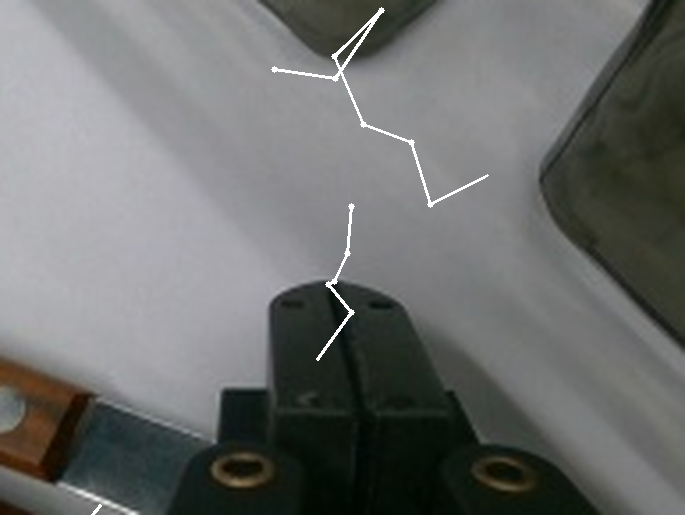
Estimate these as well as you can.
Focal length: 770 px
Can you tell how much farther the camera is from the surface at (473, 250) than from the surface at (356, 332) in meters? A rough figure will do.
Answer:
0.03 m
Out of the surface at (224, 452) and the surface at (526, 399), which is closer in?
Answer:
the surface at (224, 452)
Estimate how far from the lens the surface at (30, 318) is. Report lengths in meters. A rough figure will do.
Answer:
0.11 m
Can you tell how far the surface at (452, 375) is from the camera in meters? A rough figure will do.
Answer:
0.11 m
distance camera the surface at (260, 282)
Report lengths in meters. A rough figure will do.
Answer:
0.11 m
